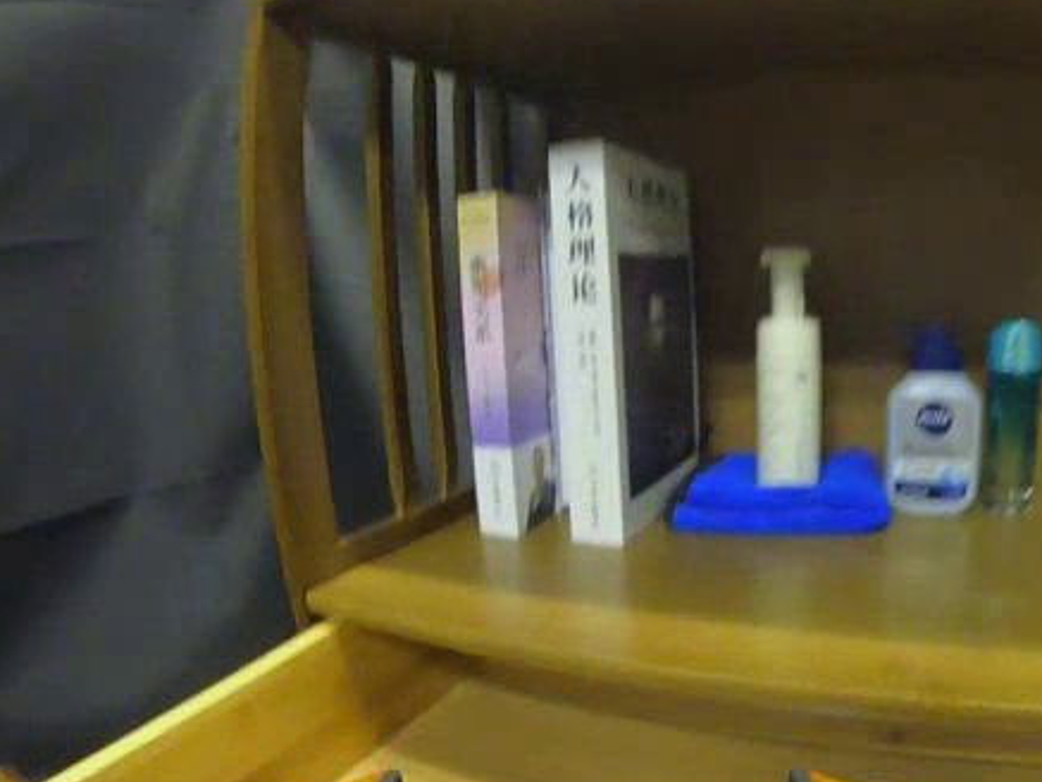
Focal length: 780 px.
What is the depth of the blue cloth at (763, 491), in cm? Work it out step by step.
Actual size ≈ 12.9 cm
Edges: (685, 491), (883, 491)
Apparent size = 883 − 685 = 198 px
Depth = focal length × actual size ÷ apparent size = 780 × 12.9 ÷ 198 = 50.8 cm
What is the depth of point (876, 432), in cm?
61.4
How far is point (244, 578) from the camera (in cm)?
90.6
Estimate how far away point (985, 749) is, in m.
0.38
